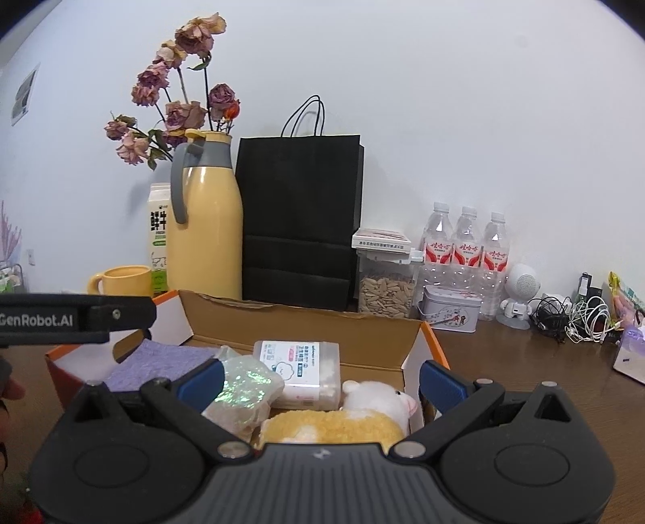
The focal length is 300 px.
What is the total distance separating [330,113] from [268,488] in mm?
680

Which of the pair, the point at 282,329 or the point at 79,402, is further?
the point at 282,329

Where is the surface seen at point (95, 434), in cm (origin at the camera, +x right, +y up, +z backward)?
(-5.4, -3.4, -4.9)

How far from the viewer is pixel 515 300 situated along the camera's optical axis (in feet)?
1.781

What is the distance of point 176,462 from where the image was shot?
1.87 inches

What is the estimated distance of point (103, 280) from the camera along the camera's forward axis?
40.5cm

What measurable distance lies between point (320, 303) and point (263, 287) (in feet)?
0.391

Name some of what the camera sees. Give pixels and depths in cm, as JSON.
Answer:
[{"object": "yellow-and-white plush toy", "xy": [346, 419], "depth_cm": 18.6}, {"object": "crinkled iridescent packet", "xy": [241, 391], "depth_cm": 20.5}, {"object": "open cardboard box", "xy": [306, 318], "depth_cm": 35.7}, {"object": "white swab pack", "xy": [302, 372], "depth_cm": 26.1}]

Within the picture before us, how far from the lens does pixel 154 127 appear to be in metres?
0.666

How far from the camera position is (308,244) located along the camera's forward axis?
1.787 feet

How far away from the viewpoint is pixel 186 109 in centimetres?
43.6

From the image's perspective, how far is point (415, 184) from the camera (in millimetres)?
579

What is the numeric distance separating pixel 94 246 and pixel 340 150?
0.909 m

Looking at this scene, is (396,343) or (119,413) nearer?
(119,413)

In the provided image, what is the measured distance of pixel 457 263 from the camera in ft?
1.811

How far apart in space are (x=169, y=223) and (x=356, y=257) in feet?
1.117

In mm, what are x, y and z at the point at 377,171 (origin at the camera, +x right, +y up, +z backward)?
(114, 252, -590)
